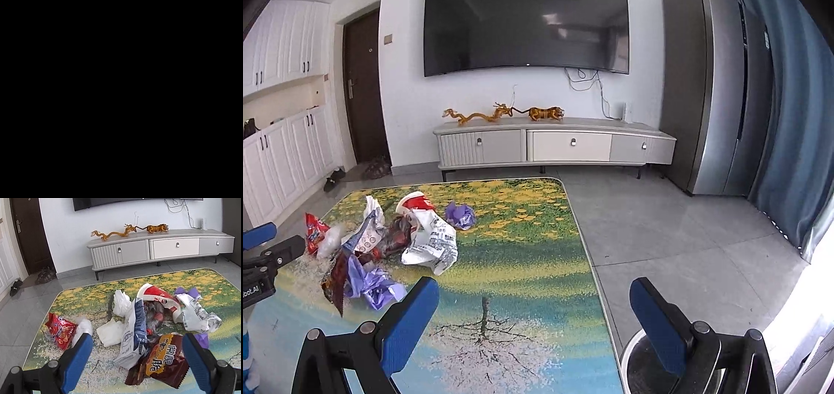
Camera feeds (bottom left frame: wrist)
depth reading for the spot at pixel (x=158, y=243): 1.39 metres
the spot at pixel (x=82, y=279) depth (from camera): 1.70 metres
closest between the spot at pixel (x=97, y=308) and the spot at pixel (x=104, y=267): The spot at pixel (x=97, y=308)
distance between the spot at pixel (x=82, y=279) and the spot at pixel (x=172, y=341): 1.65 metres
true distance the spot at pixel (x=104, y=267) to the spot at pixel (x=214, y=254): 1.34 metres
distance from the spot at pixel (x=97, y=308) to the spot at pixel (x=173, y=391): 0.28 metres
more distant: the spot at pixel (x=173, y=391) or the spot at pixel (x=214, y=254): The spot at pixel (x=214, y=254)
